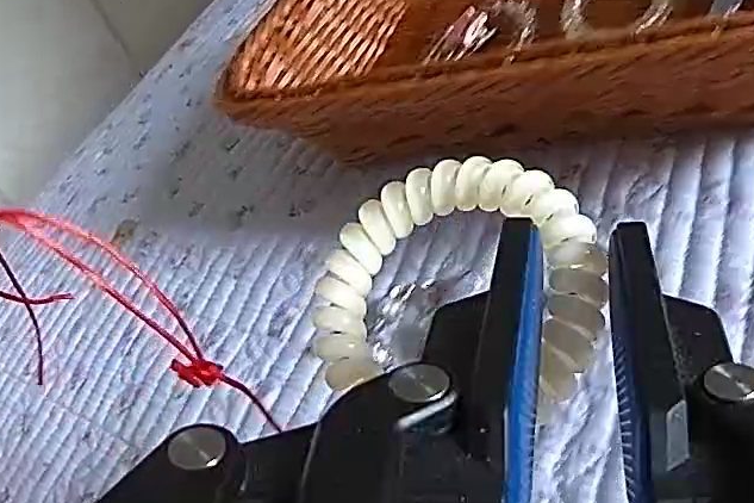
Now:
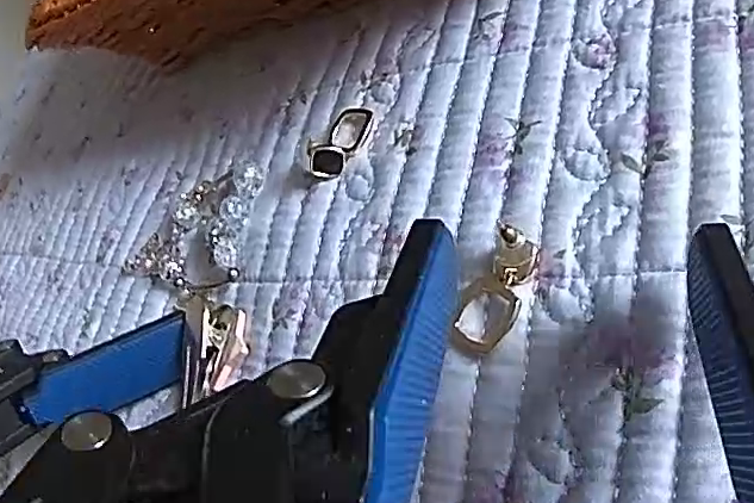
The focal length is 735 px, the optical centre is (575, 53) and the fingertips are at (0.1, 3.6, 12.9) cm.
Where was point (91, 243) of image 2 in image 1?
[260, 315]
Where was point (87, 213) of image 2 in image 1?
[253, 284]
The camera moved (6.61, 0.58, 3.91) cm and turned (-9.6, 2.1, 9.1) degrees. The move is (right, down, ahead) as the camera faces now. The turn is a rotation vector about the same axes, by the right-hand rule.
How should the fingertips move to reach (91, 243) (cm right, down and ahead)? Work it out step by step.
Same point in image 1: (260, 315)
Lens distortion: too large to triangulate
Estimated depth ≈ 22.9 cm
Right of the camera ≈ -18.5 cm
Down from the camera ≈ 7.3 cm
Offset = (right, down, depth) - fingertips = (-18.5, 7.3, 22.9) - (0.1, 3.6, 12.9) = (-18.6, 3.7, 10.0) cm
Between the fingers? no
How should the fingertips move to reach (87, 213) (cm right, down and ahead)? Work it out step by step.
Same point in image 1: (253, 284)
Lens distortion: too large to triangulate
Estimated depth ≈ 24.2 cm
Right of the camera ≈ -19.6 cm
Down from the camera ≈ 6.4 cm
Offset = (right, down, depth) - fingertips = (-19.6, 6.4, 24.2) - (0.1, 3.6, 12.9) = (-19.7, 2.8, 11.3) cm
Between the fingers? no
